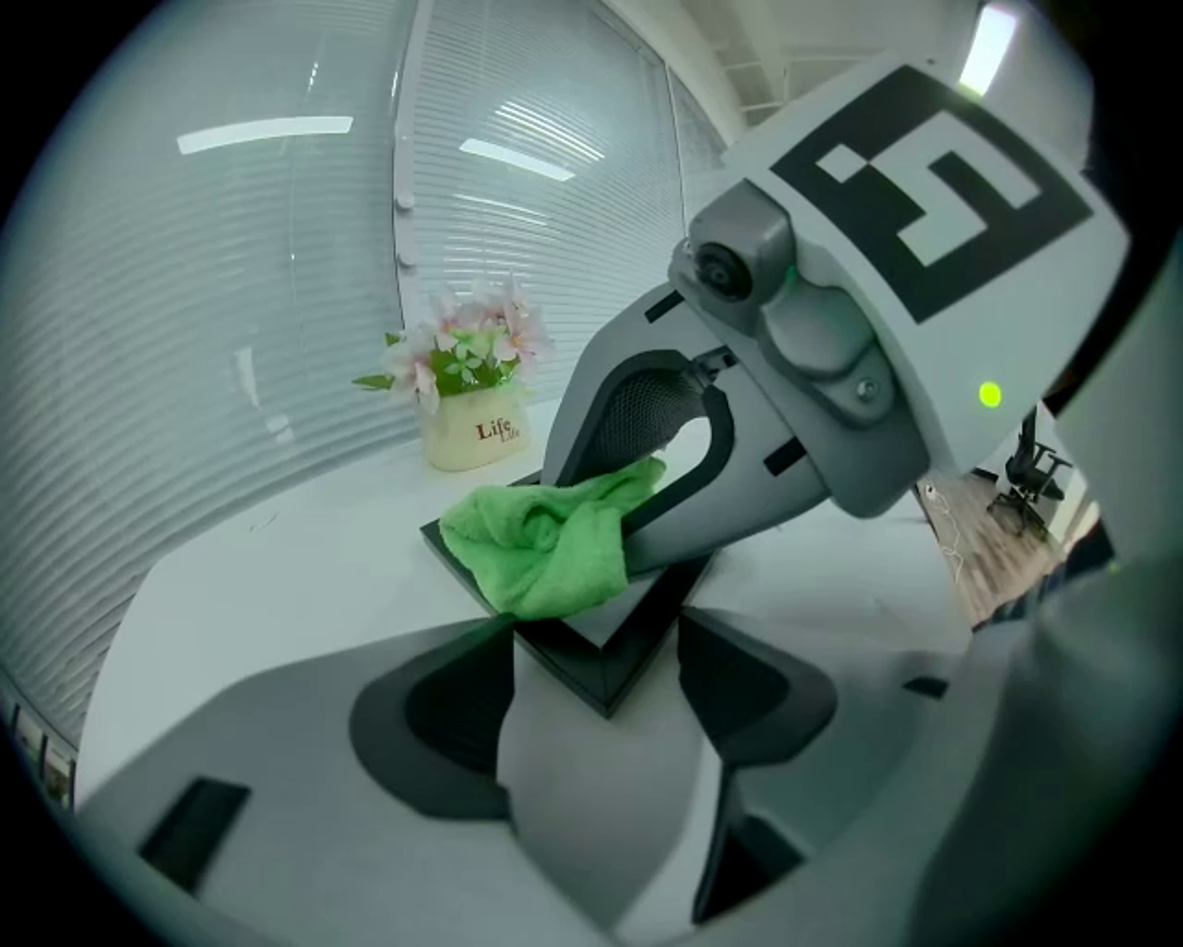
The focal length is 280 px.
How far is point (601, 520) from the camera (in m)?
0.113
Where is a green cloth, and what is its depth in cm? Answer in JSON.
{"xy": [544, 550], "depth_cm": 11.4}
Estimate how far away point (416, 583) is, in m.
0.136
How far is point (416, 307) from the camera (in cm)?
34.9
